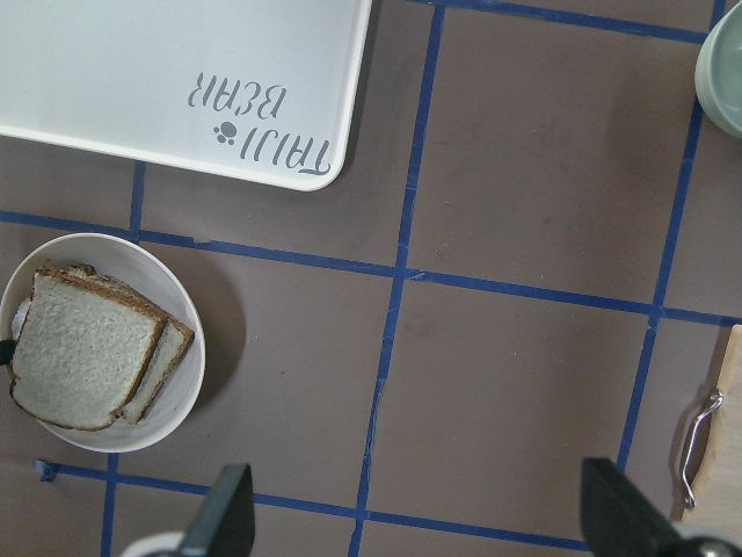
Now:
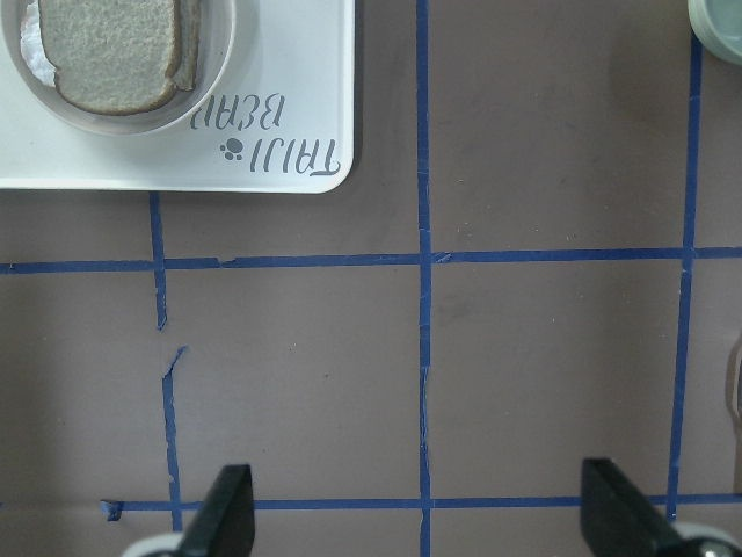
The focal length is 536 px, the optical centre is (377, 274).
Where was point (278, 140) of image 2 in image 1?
[273, 132]
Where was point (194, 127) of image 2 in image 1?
[191, 104]
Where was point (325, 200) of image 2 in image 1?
[309, 199]
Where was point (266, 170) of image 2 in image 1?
[255, 159]
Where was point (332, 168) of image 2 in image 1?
[321, 169]
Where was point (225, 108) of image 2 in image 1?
[225, 91]
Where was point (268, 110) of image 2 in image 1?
[267, 100]
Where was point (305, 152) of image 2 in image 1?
[297, 148]
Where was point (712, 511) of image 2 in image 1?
out of view
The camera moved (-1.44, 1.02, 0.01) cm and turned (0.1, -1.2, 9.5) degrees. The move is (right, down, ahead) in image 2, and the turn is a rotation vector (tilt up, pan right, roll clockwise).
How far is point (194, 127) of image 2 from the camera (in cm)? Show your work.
Same point in image 1: (191, 104)
Lens distortion: small
Corrected for the turn = (191, 104) rotated by (-0.1, 1.2, -9.5) degrees = (178, 138)
Parallax in x = 178 - 194 = -16 px
Pixels from centre = 178 - 377 = -199 px
Depth = (focal length · move right - pixels from centre · move ahead) / parallax = (536 · (-1.44) - (-199) · 0.01) / (-16) = (-771.84 - (-1.99)) / (-16) = -769.85 / (-16) = 48.1 cm
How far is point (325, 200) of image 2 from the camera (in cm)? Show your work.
Same point in image 1: (309, 199)
Lens distortion: small
Corrected for the turn = (309, 199) rotated by (-0.1, 1.2, -9.5) degrees = (309, 211)
Parallax in x = 309 - 325 = -16 px
Pixels from centre = 309 - 377 = -68 px
Depth = (focal length · move right - pixels from centre · move ahead) / parallax = (536 · (-1.44) - (-68) · 0.01) / (-16) = (-771.84 - (-0.68)) / (-16) = -771.16 / (-16) = 48.2 cm
